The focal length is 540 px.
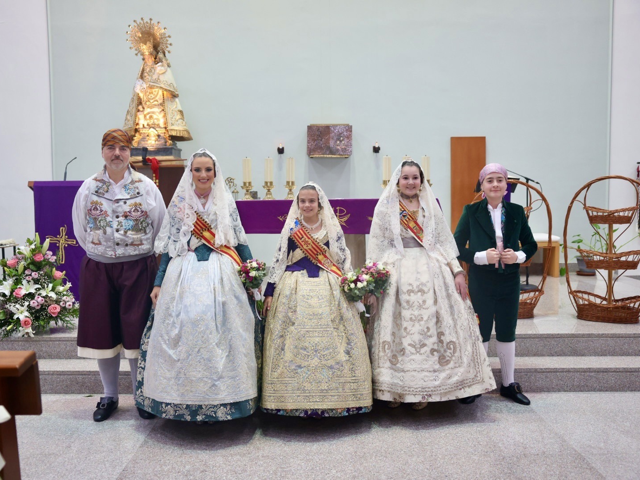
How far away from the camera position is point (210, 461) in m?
3.03

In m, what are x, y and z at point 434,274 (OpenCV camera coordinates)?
(0.76, 0.23, 3.60)

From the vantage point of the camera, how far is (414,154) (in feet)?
25.6

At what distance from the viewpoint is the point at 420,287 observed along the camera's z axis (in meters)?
3.54

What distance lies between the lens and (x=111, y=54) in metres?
7.43

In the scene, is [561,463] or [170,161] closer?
[561,463]

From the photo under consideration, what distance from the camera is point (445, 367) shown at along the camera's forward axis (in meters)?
3.48

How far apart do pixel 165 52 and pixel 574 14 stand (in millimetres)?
5686

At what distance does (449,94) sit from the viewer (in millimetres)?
7705

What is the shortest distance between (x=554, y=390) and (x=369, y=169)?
4.30m

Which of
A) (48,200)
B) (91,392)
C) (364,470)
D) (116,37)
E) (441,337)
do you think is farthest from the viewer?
(116,37)

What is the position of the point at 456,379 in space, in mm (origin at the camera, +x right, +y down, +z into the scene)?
(872, 889, 3468)

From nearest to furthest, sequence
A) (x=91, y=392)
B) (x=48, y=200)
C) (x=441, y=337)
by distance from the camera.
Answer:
(x=441, y=337), (x=91, y=392), (x=48, y=200)

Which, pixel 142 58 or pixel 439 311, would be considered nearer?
pixel 439 311

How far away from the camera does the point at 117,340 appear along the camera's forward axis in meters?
3.58

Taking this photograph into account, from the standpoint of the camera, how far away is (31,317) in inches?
179

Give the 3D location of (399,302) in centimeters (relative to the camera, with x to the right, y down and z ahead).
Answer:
(53, 41, 358)

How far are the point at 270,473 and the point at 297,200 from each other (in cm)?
170

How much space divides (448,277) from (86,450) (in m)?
2.50

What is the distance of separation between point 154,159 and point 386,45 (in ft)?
12.8

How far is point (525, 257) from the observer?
3.76 m

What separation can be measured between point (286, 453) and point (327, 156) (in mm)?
5037

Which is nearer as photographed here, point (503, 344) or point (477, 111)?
point (503, 344)
